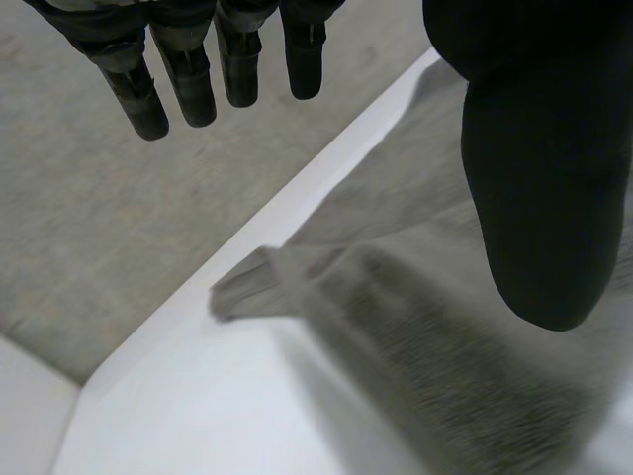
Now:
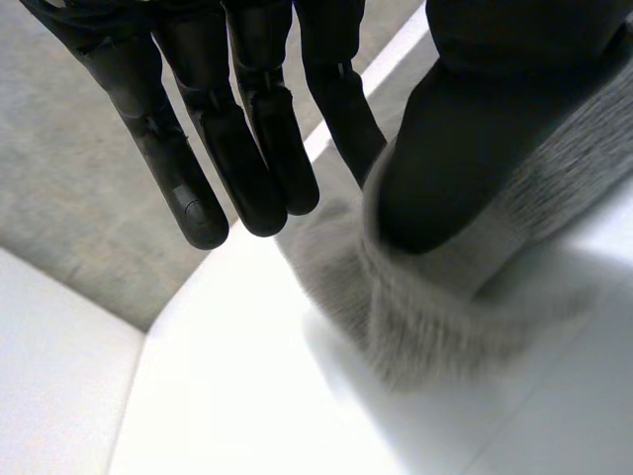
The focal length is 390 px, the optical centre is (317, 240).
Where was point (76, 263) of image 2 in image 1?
[20, 316]
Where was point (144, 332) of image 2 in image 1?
[81, 386]
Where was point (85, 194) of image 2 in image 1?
[39, 253]
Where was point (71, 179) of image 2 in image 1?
[27, 239]
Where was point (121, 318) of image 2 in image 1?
[58, 370]
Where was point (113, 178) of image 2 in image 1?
[68, 240]
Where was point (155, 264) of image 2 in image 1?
[99, 321]
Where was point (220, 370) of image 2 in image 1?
[148, 439]
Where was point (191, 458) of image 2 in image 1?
out of view
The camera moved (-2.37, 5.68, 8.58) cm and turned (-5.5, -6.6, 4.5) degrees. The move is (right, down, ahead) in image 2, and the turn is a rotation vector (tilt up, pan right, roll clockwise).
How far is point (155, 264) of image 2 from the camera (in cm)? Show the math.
Match in image 1: (99, 321)
Lens distortion: small
Corrected for the turn = (99, 321) rotated by (5.5, 6.6, -4.5) degrees = (163, 293)
Disparity in y = 293 - 264 = 29 px
Pixels from centre = 293 - 240 = 53 px
Depth = (focal length * move down - pixels from centre * move ahead) / disparity = (390 * 5.68 - 53 * 8.58) / 29 = (2215.2 - 454.74) / 29 = 1760.46 / 29 = 60.7 cm
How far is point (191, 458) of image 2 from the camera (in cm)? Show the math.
Match in image 1: out of view, so can't triangulate
Estimated depth ~ 24.4 cm
